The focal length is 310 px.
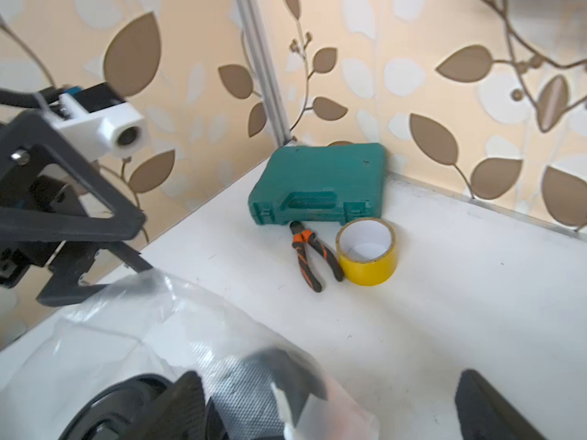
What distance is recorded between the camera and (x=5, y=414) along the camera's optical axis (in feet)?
1.570

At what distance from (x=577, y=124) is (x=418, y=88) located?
23.2cm

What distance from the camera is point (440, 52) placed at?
0.453 m

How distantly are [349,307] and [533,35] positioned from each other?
1.340 ft

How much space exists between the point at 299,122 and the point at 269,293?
0.460 m

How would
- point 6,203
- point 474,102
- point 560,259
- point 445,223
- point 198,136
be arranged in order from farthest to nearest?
point 198,136
point 445,223
point 474,102
point 560,259
point 6,203

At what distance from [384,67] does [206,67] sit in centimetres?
37.8

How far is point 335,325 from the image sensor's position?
0.434 m

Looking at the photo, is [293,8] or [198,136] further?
[198,136]

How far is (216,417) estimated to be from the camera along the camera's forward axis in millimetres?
198

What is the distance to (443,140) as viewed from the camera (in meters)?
0.533

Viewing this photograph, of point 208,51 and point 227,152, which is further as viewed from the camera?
point 227,152

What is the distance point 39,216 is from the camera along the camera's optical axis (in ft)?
0.539

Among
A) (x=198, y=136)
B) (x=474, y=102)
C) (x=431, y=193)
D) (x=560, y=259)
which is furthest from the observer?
(x=198, y=136)

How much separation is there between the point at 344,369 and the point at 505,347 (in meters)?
0.195

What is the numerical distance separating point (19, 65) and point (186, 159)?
29.0cm

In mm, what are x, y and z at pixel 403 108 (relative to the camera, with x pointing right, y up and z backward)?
(205, 193, -557)

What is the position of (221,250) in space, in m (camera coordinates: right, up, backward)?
(-0.130, -0.051, -0.603)

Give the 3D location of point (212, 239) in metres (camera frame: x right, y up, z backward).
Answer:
(-0.152, -0.035, -0.630)

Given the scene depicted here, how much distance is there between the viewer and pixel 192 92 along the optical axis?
0.683 metres

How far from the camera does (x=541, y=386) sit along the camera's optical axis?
31.7 cm

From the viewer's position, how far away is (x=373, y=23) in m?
0.506
